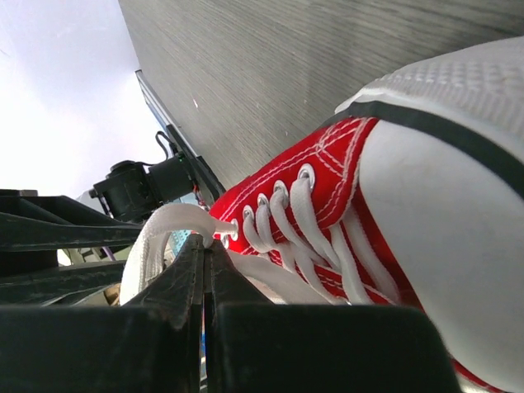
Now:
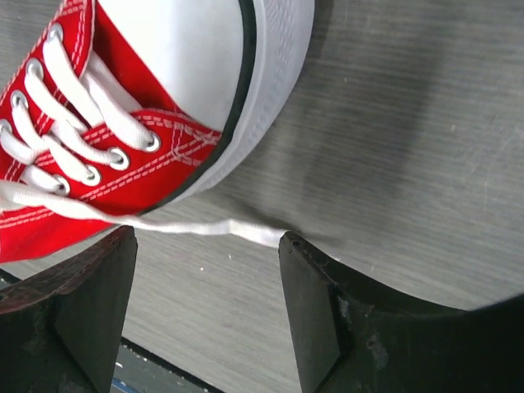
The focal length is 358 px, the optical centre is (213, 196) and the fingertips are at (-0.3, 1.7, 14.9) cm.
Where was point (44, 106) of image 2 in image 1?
[283, 229]
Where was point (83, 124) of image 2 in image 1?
[320, 257]
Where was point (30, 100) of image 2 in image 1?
[271, 214]
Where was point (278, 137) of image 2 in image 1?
out of view
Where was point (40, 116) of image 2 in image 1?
[276, 231]
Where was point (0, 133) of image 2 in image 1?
[245, 215]
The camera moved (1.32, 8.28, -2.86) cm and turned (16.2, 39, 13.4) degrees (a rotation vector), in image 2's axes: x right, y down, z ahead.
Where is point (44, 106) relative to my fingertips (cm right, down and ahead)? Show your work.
In image 1: (283, 229)
Lens distortion: small
With the camera's turn undone = (283, 229) rotated by (-16.2, -39, -13.4) degrees = (41, 362)
Disparity in y = 362 - 106 = 256 px
Pixels from centre = 362 - 196 = 166 px
Depth = (focal length × move down - pixels from centre × move ahead) / disparity = (358 × 8.28 - 166 × (-2.86)) / 256 = (2964.24 - (-474.76)) / 256 = 3439 / 256 = 13.4 cm
Right of the camera = (x - centre x) × depth / focal length = (44 - 213) × 13.4 / 358 = -6.3 cm
Down from the camera = (y - centre y) × depth / focal length = (106 - 196) × 13.4 / 358 = -3.4 cm
From the fingertips = (right, down, depth) - fingertips = (-6.3, -3.4, 13.4) - (-0.3, 1.7, 14.9) = (-6.0, -5.1, -1.5) cm
If I closed now, would that point be between the fingertips? no
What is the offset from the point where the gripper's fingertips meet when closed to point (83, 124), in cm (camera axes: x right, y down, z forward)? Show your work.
In image 1: (320, 257)
Lens distortion: small
With the camera's turn undone = (320, 257) rotated by (-16.2, -39, -13.4) degrees = (92, 376)
Disparity in y = 376 - 124 = 252 px
Pixels from centre = 376 - 196 = 180 px
Depth = (focal length × move down - pixels from centre × move ahead) / disparity = (358 × 8.28 - 180 × (-2.86)) / 252 = (2964.24 - (-514.8)) / 252 = 3479.04 / 252 = 13.8 cm
Right of the camera = (x - centre x) × depth / focal length = (83 - 213) × 13.8 / 358 = -5.0 cm
Down from the camera = (y - centre y) × depth / focal length = (124 - 196) × 13.8 / 358 = -2.8 cm
From the fingertips = (right, down, depth) - fingertips = (-5.0, -2.8, 13.8) - (-0.3, 1.7, 14.9) = (-4.7, -4.5, -1.1) cm
If I closed now, would that point be between the fingertips? no
